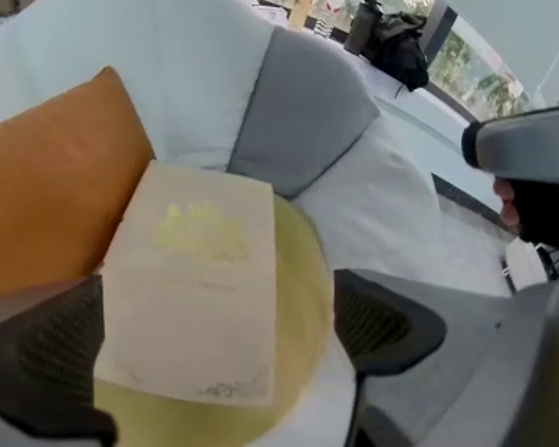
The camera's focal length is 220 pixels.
The Euclidean distance from the book @ column 194, row 283 to the point at column 370, row 22 measures 923 millimeters.
The Euclidean distance from the point at column 153, row 85 to the point at column 155, row 214 measures 214 millimeters.
The Euclidean distance from the point at column 374, row 160 to the point at column 288, row 30 measures 283 millimeters.
The Euclidean distance from the point at column 268, row 33 to the point at column 196, row 3 measures 141 millimeters.
In camera coordinates, the book @ column 194, row 283 has a depth of 168 millimeters.
The distance between the lens and the point at column 196, row 3 is 226 millimeters.
Between the point at column 288, row 30 and the point at column 155, row 214, the one that comes first in depth is the point at column 155, row 214.
